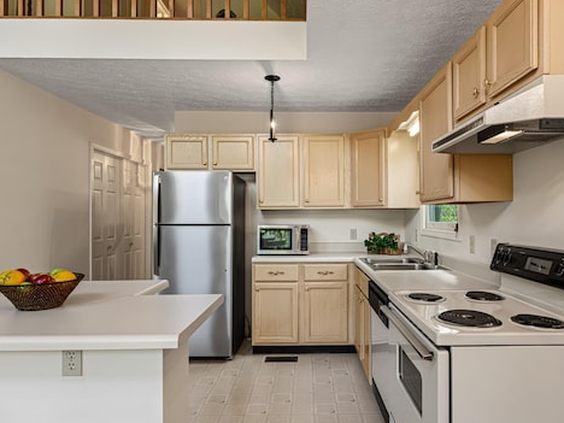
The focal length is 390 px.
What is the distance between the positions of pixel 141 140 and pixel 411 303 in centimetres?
530

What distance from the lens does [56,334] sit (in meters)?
1.28

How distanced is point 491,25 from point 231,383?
2.94 meters

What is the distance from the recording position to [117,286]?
2187mm

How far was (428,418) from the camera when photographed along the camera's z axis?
1348mm

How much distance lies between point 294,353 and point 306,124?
7.79 feet

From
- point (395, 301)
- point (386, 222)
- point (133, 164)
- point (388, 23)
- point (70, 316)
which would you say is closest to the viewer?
point (70, 316)

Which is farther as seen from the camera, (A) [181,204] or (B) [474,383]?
(A) [181,204]

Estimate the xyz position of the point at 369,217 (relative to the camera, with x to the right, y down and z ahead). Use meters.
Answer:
(0.97, 0.07, 4.28)

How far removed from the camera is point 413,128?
3.12 m

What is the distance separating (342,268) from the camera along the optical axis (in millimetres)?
3678

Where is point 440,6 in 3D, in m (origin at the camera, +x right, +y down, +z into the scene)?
(0.86, -1.10, 2.10)

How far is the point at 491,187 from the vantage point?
2.12 m

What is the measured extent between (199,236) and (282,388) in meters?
1.55

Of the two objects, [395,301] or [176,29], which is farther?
[176,29]

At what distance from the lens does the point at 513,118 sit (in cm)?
132

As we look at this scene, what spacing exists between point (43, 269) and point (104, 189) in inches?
57.9

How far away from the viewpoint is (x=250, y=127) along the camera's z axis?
14.2 feet

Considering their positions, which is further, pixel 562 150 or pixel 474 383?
pixel 562 150

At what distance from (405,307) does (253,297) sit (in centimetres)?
225

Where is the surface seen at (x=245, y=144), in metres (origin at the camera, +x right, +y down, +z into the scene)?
(-0.36, -0.68, 4.05)

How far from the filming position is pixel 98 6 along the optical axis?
3.03m

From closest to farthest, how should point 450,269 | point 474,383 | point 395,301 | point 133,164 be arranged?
point 474,383 < point 395,301 < point 450,269 < point 133,164
